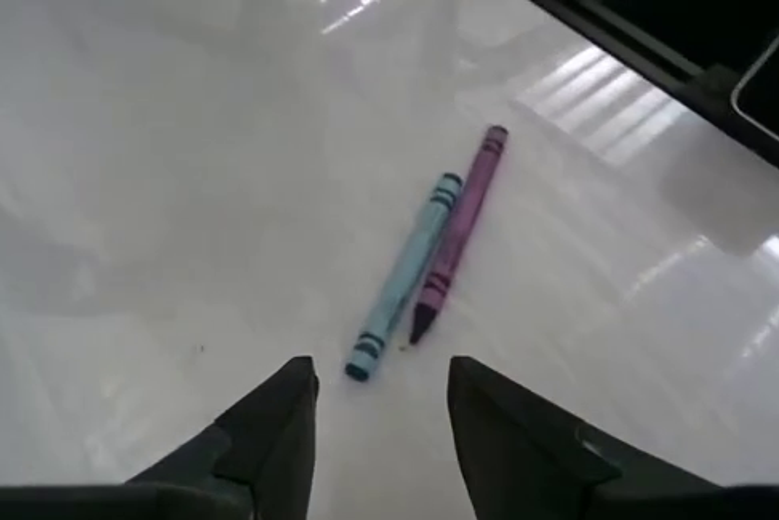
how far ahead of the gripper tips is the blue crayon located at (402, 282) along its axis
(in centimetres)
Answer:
6.9
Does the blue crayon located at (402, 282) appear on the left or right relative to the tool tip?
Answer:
right
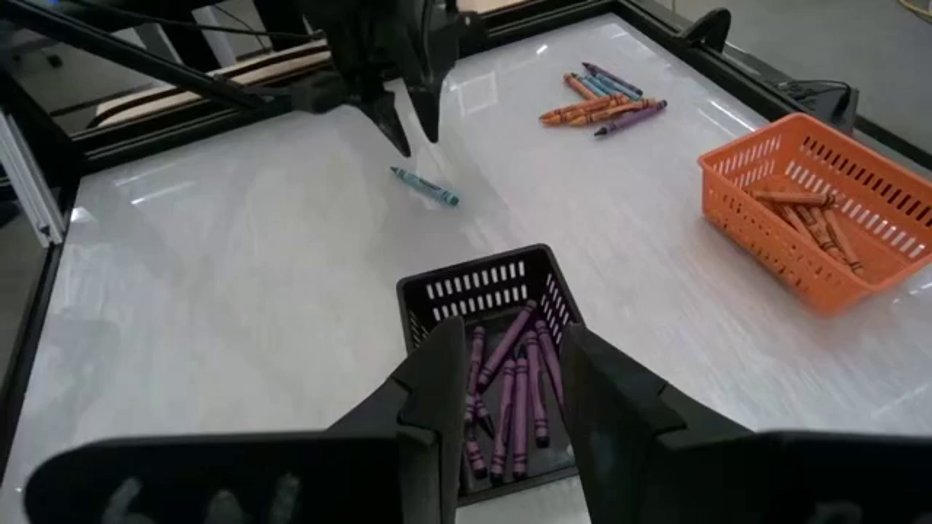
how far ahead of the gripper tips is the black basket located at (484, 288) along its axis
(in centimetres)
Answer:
22.7
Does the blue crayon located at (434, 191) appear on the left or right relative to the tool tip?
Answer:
left
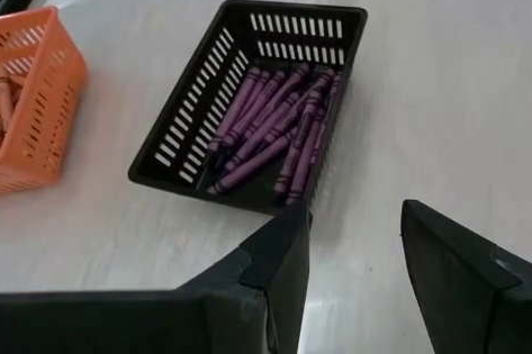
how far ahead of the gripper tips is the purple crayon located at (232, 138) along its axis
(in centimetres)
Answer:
15.8
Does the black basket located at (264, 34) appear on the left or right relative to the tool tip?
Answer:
left
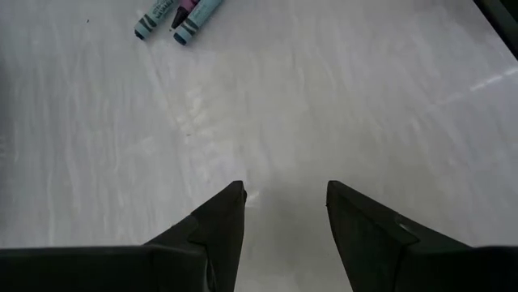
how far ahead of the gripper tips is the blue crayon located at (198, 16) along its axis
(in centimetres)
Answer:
8.1
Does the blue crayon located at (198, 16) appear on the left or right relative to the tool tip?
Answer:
left
